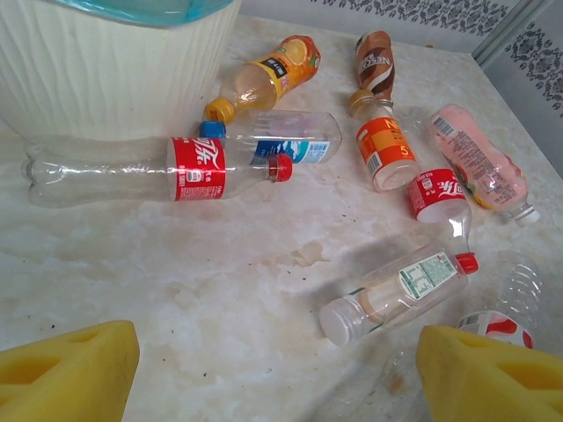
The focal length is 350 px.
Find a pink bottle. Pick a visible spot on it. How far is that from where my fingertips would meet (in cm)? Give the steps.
Where the fingertips would meet: at (278, 340), depth ≈ 9.4 cm
Pink bottle: at (497, 185), depth ≈ 48.2 cm
Forward = object depth - fingertip depth = 48.2 - 9.4 = 38.8 cm
Right of the fingertips ≈ 31.1 cm
Down from the fingertips ≈ -7.5 cm
Total distance = sqrt(forward^2 + right^2 + down^2) = sqrt(38.8^2 + 31.1^2 + (-7.5)^2) = 50.3 cm
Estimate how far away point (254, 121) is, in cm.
39.1
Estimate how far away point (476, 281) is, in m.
0.44
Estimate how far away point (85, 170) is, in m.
0.31
